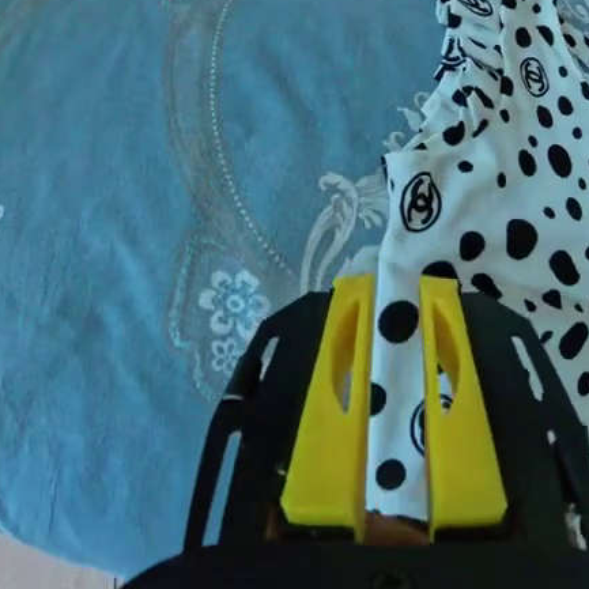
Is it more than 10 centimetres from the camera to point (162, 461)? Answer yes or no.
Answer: Yes.
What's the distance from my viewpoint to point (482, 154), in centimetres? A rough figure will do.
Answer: 24
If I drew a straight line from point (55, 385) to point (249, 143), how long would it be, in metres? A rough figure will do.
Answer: 0.19
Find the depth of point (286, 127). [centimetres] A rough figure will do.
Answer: 25
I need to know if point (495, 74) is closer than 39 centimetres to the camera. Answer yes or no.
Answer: Yes.
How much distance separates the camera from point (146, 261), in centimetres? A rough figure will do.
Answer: 23
